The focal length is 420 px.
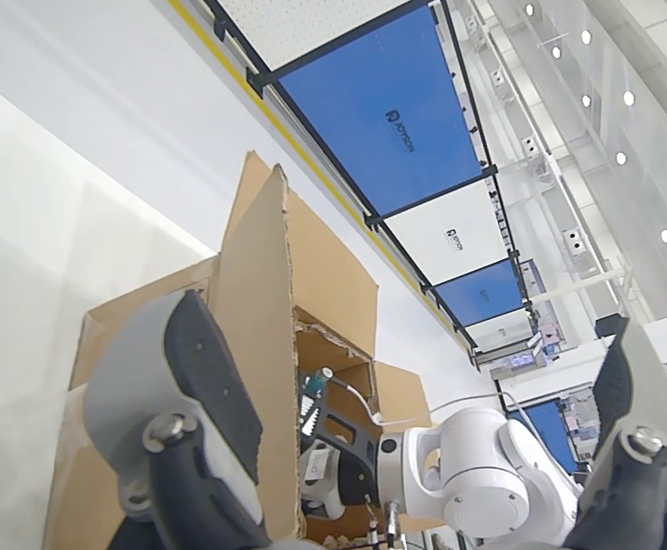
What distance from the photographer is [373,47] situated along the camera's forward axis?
2.37 m

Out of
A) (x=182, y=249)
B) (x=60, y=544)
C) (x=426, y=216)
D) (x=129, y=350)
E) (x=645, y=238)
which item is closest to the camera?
(x=129, y=350)

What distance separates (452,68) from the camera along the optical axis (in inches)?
98.41

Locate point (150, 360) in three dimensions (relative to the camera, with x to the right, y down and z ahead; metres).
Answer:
(-0.037, 0.018, 0.091)

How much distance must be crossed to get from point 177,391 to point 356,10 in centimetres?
254.2

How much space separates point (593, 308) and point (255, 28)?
6.28 metres

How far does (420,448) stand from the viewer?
14.72 inches

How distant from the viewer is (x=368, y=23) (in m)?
2.27

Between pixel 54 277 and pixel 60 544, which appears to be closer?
pixel 60 544

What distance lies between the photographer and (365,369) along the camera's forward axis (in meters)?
0.57

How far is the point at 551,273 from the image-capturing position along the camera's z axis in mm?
6541

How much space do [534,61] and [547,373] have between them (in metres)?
5.99

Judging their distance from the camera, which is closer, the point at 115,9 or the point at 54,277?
the point at 54,277

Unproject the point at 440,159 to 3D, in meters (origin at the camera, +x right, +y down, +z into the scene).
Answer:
(0.774, -0.843, 3.017)

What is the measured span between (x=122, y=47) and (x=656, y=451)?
1982 mm

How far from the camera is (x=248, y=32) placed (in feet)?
7.55

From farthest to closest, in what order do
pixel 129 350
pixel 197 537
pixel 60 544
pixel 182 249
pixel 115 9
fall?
pixel 115 9 > pixel 182 249 > pixel 60 544 > pixel 129 350 > pixel 197 537

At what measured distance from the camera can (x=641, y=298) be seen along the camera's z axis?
598.9 cm

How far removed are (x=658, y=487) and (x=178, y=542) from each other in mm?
84

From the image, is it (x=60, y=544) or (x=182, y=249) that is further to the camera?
(x=182, y=249)

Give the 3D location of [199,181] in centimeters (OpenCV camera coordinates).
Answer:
(-52.5, -36.9, 179.8)

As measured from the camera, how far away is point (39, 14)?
1384 millimetres

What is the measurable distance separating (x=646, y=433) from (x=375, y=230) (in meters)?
3.55
